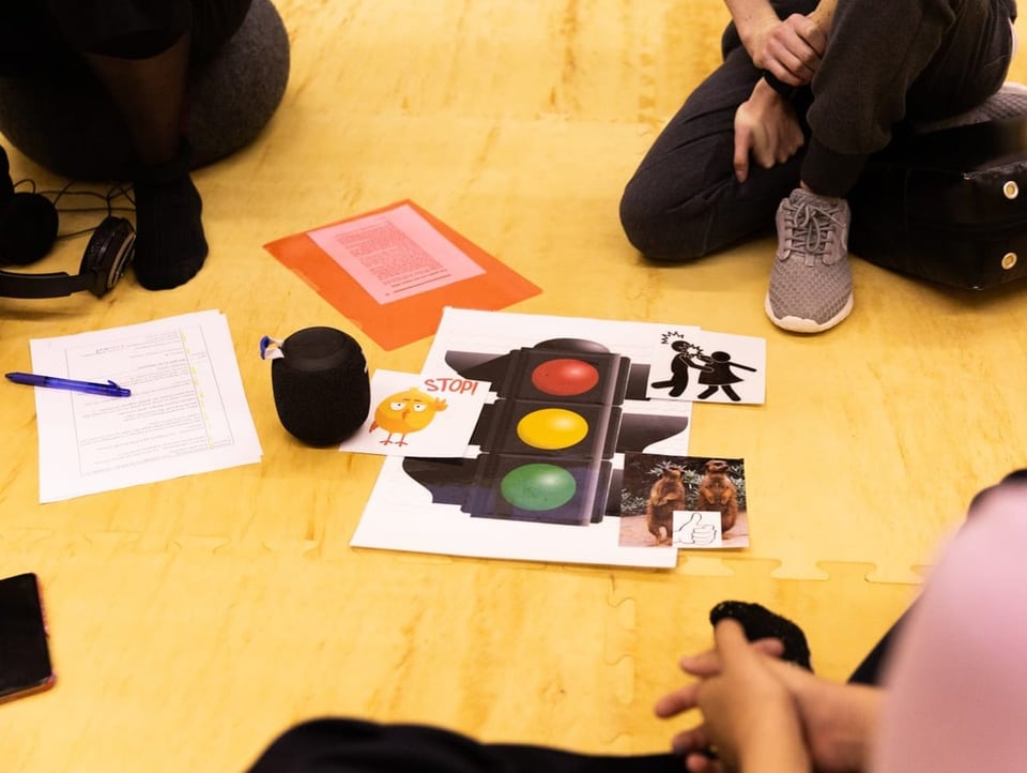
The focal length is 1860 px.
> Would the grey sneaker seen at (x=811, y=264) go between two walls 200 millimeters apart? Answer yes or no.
Yes
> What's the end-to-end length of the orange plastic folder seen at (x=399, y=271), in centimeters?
It measures roughly 31.1 centimeters.
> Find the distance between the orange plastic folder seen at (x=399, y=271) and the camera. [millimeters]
Around 2072 millimeters.
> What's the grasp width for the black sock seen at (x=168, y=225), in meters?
0.074 meters wide.
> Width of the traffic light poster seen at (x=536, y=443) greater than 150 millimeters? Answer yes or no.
Yes
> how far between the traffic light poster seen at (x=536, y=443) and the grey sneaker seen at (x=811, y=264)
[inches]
About 15.4 inches, straight-line.
